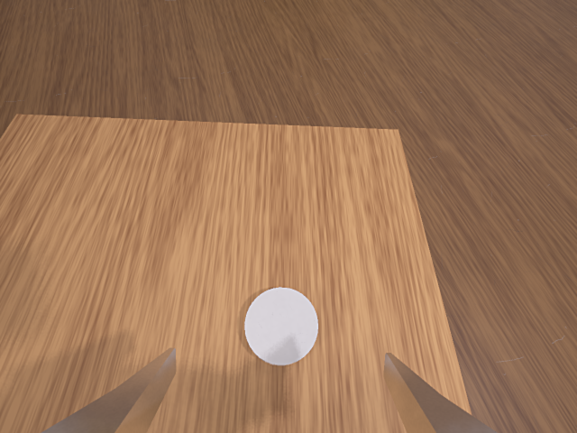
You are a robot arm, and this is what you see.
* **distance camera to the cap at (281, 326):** 20.1cm.
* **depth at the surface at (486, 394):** 19.8cm.
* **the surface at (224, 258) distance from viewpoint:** 23.5cm.
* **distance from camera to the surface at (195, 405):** 18.6cm.
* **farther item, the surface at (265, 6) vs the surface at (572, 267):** The surface at (265, 6).
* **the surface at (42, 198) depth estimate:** 25.4cm.
